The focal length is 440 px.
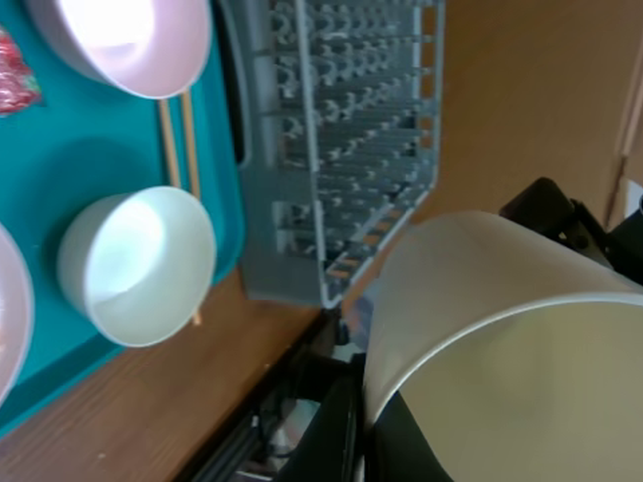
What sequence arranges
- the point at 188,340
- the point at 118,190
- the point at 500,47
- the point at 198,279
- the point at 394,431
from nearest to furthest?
1. the point at 394,431
2. the point at 118,190
3. the point at 198,279
4. the point at 188,340
5. the point at 500,47

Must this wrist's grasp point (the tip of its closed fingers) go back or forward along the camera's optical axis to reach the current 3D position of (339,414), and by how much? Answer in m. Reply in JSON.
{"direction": "back", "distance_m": 0.021}

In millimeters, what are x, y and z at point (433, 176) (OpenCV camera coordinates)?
(222, -129, 845)

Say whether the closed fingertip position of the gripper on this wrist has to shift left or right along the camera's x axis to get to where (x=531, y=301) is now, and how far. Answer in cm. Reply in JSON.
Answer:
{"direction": "right", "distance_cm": 2.6}

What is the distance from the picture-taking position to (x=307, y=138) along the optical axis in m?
0.405

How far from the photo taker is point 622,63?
72.3 cm

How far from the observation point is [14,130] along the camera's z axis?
282mm

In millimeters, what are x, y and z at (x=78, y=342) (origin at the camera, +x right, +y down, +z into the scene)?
(-180, 75, 341)

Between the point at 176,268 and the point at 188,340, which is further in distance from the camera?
the point at 188,340

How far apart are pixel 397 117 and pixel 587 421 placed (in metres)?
0.718

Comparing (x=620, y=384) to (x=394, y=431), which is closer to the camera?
(x=394, y=431)

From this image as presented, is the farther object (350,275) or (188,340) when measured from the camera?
(350,275)

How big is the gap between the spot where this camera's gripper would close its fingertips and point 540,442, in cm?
5.7

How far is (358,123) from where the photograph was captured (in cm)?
67.6

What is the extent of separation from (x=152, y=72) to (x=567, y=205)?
294 millimetres

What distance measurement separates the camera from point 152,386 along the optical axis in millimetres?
416

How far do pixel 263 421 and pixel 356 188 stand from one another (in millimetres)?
350

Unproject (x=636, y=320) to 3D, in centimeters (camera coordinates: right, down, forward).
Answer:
(7.2, 1.8, 9.2)

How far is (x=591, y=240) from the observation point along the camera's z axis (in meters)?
0.190

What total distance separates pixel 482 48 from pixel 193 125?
66.4 cm

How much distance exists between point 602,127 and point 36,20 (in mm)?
867

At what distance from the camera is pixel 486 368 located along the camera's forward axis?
12.9 cm

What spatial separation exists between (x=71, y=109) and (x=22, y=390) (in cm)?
19.1

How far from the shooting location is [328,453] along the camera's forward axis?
62 mm

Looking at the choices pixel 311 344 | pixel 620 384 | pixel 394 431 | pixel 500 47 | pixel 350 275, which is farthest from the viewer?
pixel 500 47

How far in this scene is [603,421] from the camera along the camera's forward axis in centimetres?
10.2

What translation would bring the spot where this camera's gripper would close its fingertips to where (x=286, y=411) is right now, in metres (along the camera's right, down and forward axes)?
(-0.054, 0.194, 0.491)
